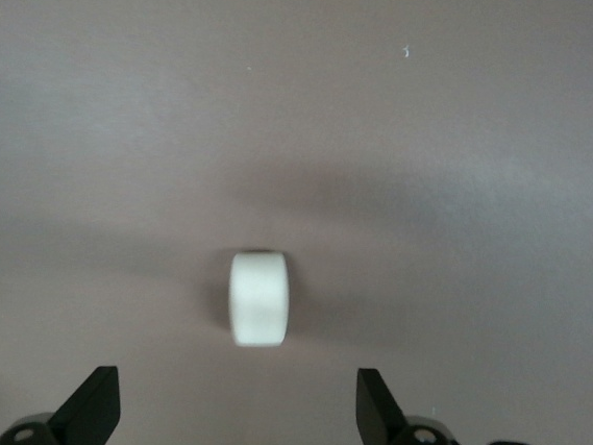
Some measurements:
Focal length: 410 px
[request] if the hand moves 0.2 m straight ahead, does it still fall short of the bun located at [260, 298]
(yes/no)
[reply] no
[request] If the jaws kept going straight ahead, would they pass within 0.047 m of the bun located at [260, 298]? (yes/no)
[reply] yes
